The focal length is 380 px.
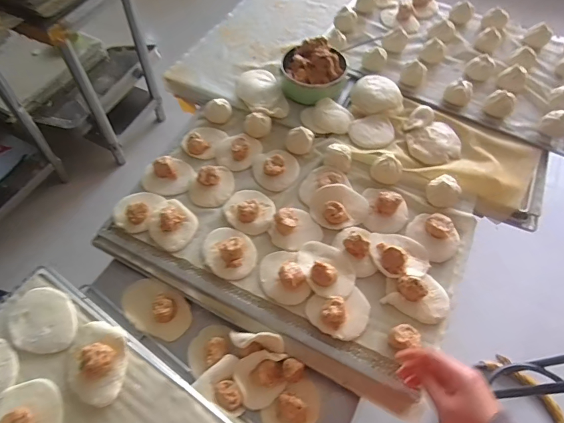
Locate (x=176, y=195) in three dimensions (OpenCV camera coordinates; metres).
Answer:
(-0.207, -0.031, 0.731)

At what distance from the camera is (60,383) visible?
19.40 inches

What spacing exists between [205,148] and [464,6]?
0.769 m

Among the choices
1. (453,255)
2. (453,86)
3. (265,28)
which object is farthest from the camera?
(265,28)

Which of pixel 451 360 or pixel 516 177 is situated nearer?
pixel 451 360

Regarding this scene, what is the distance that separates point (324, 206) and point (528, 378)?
3.683 ft

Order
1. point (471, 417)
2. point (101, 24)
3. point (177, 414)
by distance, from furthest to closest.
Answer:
point (101, 24) > point (177, 414) > point (471, 417)

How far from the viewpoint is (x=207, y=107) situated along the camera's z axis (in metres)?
0.811

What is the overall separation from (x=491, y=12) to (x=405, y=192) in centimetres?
61.5

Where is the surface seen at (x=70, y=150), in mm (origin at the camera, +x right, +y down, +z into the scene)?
(-890, -256, 1536)

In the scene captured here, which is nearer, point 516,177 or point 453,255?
point 453,255

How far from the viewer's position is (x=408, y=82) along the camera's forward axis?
895mm

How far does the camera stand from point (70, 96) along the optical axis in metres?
1.687

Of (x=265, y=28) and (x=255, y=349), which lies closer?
(x=255, y=349)

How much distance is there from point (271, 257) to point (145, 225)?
0.235 meters

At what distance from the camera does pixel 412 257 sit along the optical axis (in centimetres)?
67.0

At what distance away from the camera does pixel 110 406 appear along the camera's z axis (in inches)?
19.07

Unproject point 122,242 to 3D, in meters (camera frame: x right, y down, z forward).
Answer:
(-0.286, 0.055, 0.659)

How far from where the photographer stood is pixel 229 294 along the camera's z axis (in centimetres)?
63.0

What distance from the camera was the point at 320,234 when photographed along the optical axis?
68.8cm

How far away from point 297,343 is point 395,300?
0.171 metres

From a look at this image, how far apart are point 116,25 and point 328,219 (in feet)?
5.989

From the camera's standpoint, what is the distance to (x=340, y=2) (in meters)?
1.093
